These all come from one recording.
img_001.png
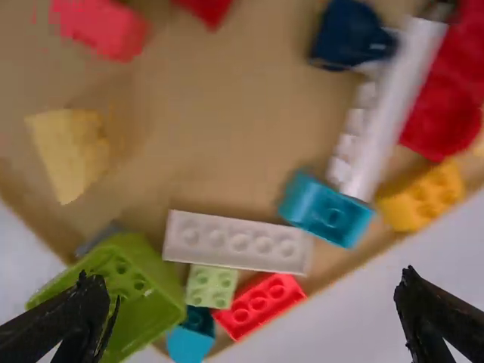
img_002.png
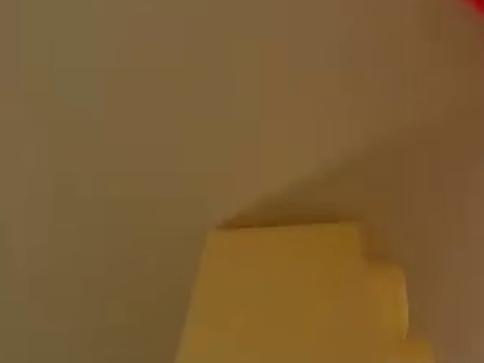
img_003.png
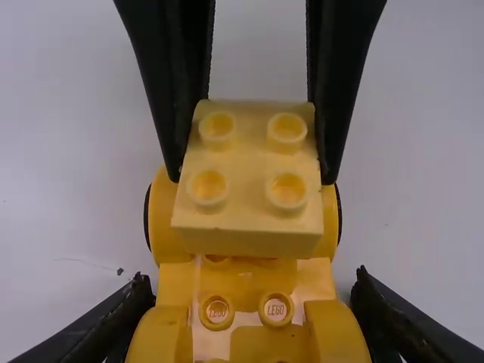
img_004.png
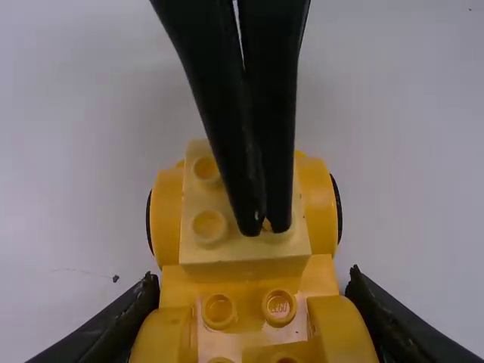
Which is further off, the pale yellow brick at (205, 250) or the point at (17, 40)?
the point at (17, 40)
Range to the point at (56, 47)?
18.8 centimeters
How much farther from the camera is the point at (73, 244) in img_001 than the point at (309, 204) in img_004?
11.1 centimeters
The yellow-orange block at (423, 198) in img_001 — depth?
19.7 centimeters
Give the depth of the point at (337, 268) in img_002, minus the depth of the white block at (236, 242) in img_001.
-12.3 centimeters
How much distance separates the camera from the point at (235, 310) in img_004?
7.7 centimeters
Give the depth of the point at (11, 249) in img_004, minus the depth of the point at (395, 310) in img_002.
4.4 centimeters
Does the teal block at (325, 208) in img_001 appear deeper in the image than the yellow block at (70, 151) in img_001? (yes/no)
yes
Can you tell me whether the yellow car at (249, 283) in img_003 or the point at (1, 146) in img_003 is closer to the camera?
the yellow car at (249, 283) in img_003
